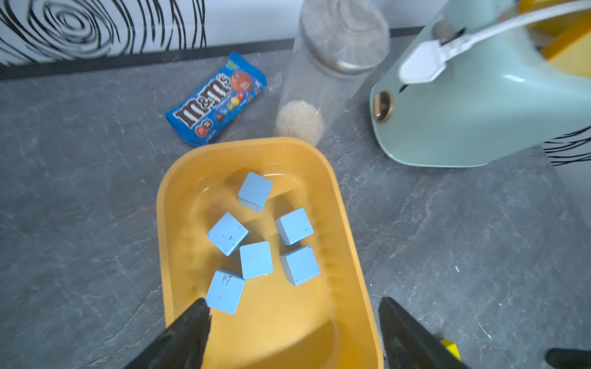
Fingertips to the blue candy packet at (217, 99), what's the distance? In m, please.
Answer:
0.249 meters.
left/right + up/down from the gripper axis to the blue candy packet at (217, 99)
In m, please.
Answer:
0.097 meters left; 0.061 meters up.
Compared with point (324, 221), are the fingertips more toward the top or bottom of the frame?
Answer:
Bottom.
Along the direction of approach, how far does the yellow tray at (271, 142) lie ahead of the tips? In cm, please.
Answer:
14.0 centimeters.
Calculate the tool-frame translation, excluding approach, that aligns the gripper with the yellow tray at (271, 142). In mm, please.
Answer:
22 millimeters left; 31 millimeters up.
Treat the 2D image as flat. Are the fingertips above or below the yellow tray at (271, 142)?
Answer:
Below.
